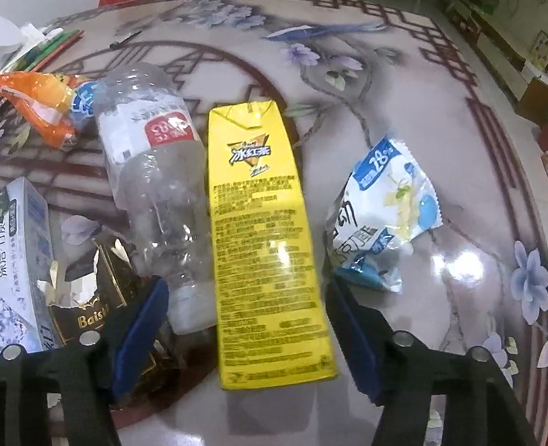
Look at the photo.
Question: what is distance of the bottle at (158, 175) to the camera
In centimeters, please.
Answer: ~13.1cm

Question: Say which is more distant from the camera: the blue-white snack bag at (383, 218) or the spot at pixel (183, 40).
Answer: the spot at pixel (183, 40)

Question: Camera distance of the spot at pixel (221, 289)? In centimeters, please.
Answer: ~9.4cm

Question: What is the distance between the camera and the torn dark gold-edged packet at (97, 293)? In centimeters, please.
Answer: ~12.8cm

Question: Need depth of the floral cover at (364, 49) from the camera. In centimeters, please.
Answer: ~28.9cm

Question: Hey, which is nearer the camera, the spot at pixel (362, 315) or the toothpaste box at (13, 264)?
Answer: the spot at pixel (362, 315)

Question: What's nearer the camera in this picture, the spot at pixel (482, 107) or the spot at pixel (367, 232)?
Answer: the spot at pixel (367, 232)

